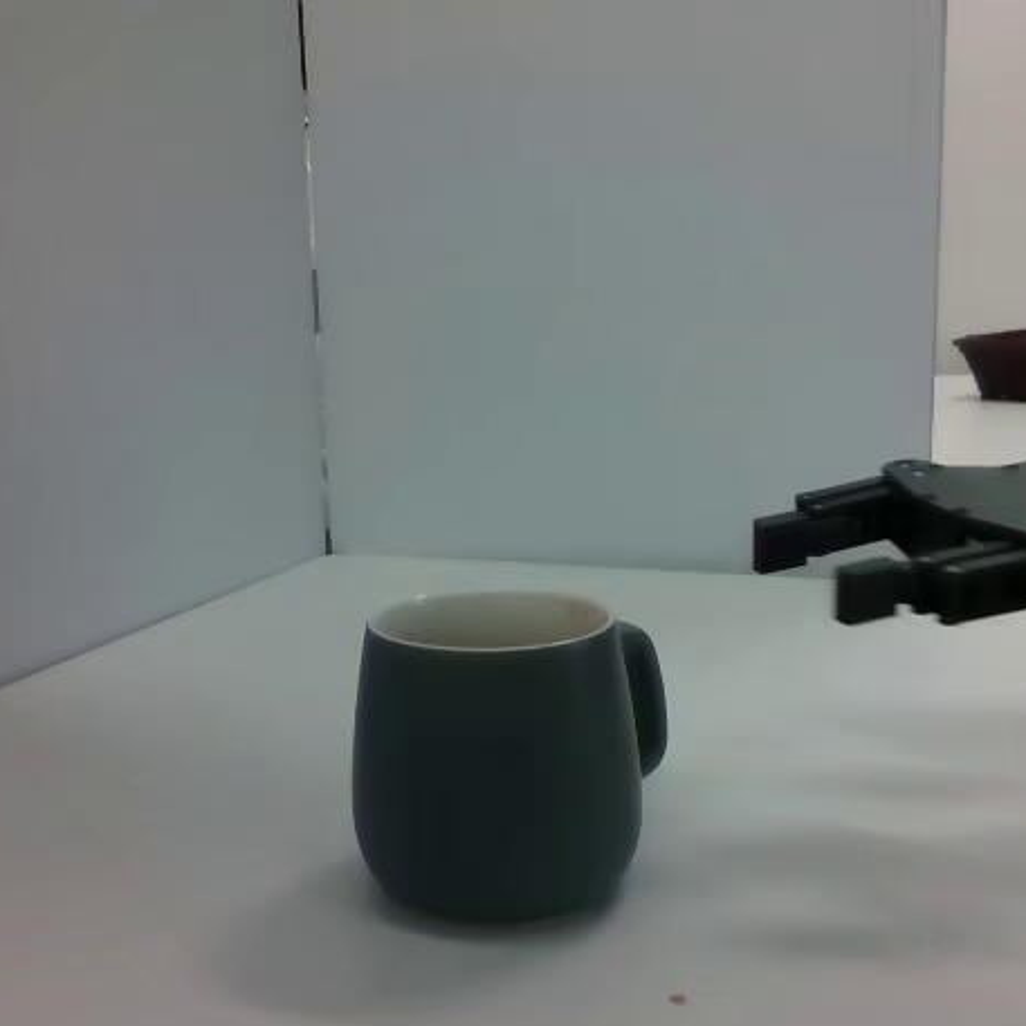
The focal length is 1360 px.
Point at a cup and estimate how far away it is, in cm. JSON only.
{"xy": [510, 724], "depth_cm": 40.3}
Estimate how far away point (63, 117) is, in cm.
70.6
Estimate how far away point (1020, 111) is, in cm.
213.2
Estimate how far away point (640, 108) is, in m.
0.833
